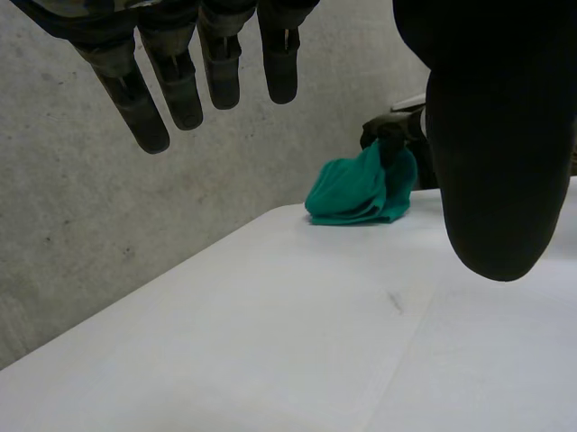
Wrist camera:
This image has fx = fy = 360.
From this vantage point, how far off is the spot at pixel (327, 409)?
1: 49.2 cm
2: 27.8 cm
3: 8.9 cm
4: 15.7 cm
2
Please compute the straight-line distance between the spot at pixel (309, 389) and the spot at pixel (10, 330).
1: 49.5 cm
2: 32.9 cm
1
Which one is farther, camera-wise: the spot at pixel (368, 113) or the spot at pixel (309, 389)?
1: the spot at pixel (309, 389)
2: the spot at pixel (368, 113)
2
Give the 3D distance separating the spot at pixel (368, 113) and the spot at pixel (327, 409).
1: 251.2 cm
2: 140.5 cm
2
the depth at the spot at pixel (10, 330)?
1: 53.1 cm
2: 92.6 cm
3: 17.5 cm
4: 30.5 cm
1
Estimate how far from the lens the spot at pixel (491, 395) is.
1: 24.9 cm
2: 13.2 cm
3: 46.8 cm
4: 87.9 cm
1
What is the true 3D distance from the spot at pixel (209, 247) to the spot at pixel (32, 193)?
1: 61.7 cm
2: 106.8 cm
3: 35.7 cm
3
